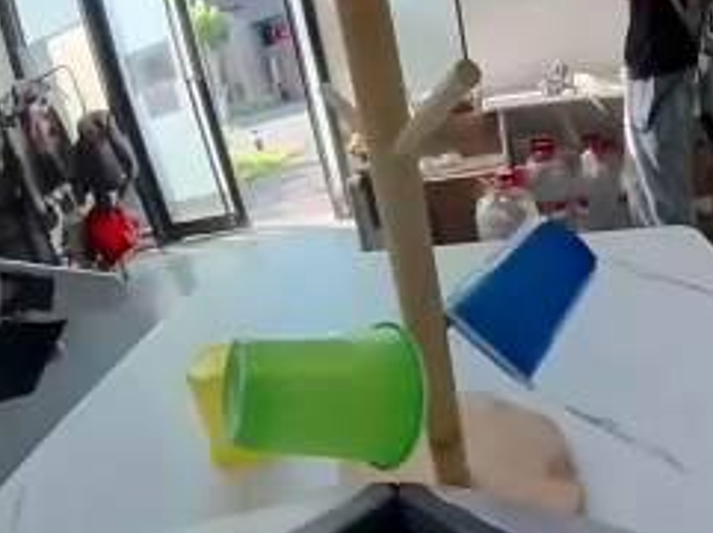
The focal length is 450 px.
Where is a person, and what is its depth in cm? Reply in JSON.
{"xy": [658, 54], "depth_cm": 138.1}
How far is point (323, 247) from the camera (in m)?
2.757
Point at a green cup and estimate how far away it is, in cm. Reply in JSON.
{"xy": [315, 395], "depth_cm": 17.5}
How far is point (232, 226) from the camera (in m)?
3.327
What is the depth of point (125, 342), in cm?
219.0
